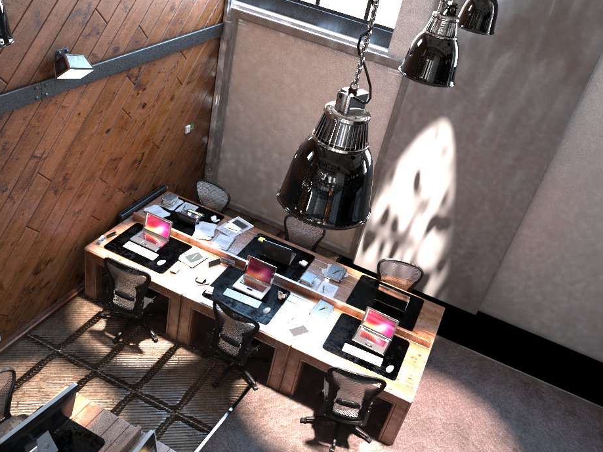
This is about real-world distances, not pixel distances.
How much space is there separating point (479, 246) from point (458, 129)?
1643 millimetres

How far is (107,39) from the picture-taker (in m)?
6.01

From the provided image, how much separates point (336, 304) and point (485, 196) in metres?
2.41

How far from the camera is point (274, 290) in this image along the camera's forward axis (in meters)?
6.90

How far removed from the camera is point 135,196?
770 cm

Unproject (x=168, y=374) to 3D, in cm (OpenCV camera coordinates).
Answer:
(-149, 167, 649)

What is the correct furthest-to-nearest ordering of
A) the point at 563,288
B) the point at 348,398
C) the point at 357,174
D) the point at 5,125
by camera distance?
the point at 563,288, the point at 348,398, the point at 5,125, the point at 357,174

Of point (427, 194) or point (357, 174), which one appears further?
point (427, 194)

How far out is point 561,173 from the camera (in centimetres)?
730

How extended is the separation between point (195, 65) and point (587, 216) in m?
5.46

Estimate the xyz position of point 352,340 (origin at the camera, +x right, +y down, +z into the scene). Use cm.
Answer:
(56, 126, 645)

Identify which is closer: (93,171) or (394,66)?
(93,171)

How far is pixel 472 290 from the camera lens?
321 inches

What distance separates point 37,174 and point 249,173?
3.84 meters

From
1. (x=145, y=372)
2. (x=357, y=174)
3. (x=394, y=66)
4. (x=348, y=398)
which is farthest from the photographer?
(x=394, y=66)

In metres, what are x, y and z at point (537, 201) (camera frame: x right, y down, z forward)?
(3.04, -0.31, 7.58)

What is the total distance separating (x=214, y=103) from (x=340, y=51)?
6.96 feet

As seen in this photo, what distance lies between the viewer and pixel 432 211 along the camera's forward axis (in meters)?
7.85

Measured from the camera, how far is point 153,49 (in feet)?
22.1

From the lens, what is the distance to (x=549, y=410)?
284 inches

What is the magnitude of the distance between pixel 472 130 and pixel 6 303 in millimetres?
5677

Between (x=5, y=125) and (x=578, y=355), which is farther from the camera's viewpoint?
(x=578, y=355)

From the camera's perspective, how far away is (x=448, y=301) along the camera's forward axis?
8382 millimetres
